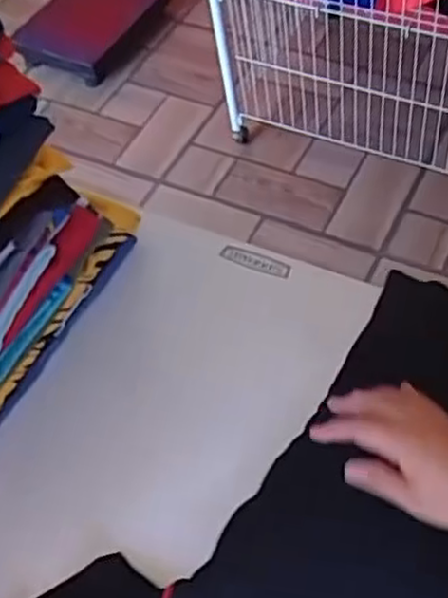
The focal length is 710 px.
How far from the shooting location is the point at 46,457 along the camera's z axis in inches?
25.53

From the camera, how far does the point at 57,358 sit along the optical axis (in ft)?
2.298

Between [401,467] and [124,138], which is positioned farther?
[124,138]

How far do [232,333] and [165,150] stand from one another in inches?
49.09

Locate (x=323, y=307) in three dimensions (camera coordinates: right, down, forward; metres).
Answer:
(0.100, 0.008, 0.707)

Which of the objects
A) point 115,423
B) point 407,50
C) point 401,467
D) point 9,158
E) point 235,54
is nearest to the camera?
point 401,467

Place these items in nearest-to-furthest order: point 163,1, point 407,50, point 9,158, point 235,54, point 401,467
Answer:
point 401,467 < point 9,158 < point 235,54 < point 407,50 < point 163,1

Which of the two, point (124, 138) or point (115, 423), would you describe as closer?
point (115, 423)

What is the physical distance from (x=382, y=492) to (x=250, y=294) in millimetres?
286

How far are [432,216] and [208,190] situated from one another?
556mm

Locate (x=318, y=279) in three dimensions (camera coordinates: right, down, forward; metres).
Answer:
(0.096, -0.020, 0.713)

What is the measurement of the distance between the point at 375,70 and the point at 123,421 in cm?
150.4

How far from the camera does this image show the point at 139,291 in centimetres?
72.9

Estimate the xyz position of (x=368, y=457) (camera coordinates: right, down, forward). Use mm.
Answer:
(105, 114, 503)

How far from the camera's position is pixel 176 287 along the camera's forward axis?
73.3 cm

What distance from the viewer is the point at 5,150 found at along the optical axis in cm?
54.6

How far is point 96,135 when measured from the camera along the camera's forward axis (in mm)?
1983

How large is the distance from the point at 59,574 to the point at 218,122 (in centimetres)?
144.3

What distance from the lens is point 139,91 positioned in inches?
79.47

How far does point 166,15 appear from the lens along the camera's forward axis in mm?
2209

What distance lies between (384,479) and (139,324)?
1.040 feet

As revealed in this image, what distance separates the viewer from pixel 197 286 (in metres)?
0.733
